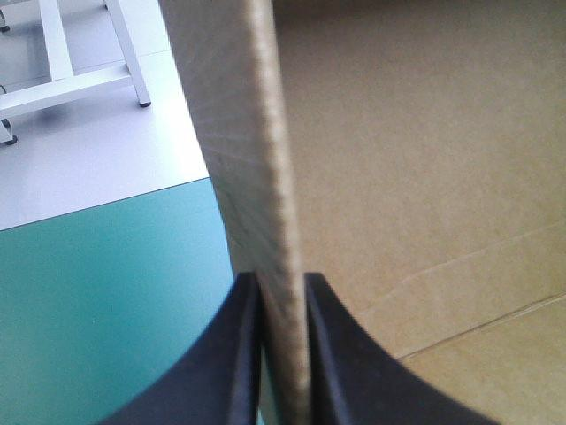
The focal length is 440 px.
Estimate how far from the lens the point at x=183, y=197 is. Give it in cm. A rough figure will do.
Estimated at 58 cm.
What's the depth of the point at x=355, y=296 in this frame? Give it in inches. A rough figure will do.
Roughly 8 in from the viewpoint.
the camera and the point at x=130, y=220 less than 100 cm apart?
Yep.
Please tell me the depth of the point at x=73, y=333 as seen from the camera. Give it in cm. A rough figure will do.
Depth: 47 cm.
